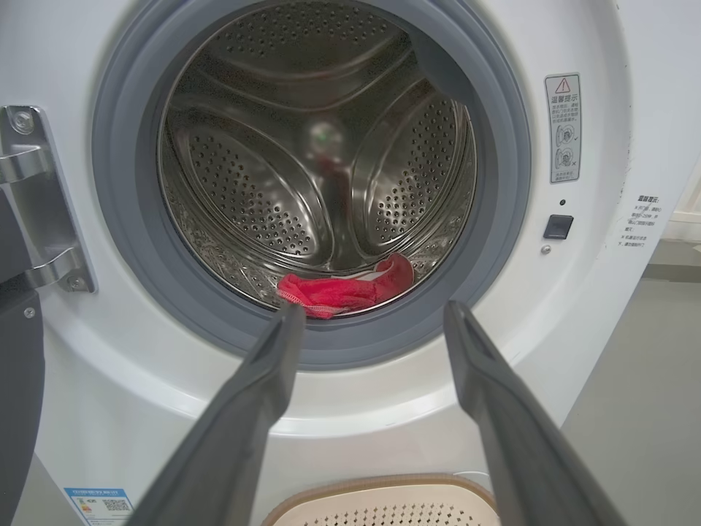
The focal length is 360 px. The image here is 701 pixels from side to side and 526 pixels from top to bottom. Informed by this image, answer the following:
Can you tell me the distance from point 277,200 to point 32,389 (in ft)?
1.533

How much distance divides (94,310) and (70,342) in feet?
0.115

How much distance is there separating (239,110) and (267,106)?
0.047 meters

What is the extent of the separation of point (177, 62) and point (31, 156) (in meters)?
0.120

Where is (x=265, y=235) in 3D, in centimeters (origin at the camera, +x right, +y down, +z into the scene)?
(-15.7, -4.9, 68.8)

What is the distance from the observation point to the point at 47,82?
246 mm

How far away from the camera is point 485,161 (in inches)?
11.86

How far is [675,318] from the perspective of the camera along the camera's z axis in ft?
3.671

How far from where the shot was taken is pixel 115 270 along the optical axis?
1.023 ft

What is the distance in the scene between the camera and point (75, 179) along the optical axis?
0.904 feet

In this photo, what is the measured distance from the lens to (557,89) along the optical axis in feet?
0.874

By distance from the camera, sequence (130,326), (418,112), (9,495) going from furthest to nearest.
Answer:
1. (418,112)
2. (130,326)
3. (9,495)

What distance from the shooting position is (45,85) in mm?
247

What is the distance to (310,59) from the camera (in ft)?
1.789

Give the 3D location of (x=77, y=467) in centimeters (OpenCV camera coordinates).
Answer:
(-30.7, 23.1, 39.6)

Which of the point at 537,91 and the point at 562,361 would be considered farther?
the point at 562,361

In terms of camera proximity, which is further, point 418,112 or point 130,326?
point 418,112

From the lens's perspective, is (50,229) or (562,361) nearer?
(50,229)

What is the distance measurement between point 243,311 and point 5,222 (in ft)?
0.666

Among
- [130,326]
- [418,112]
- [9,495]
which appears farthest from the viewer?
[418,112]

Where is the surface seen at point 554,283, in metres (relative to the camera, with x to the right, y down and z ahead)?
(0.209, 0.022, 0.347)

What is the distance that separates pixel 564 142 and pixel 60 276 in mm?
417

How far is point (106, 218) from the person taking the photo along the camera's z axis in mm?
290
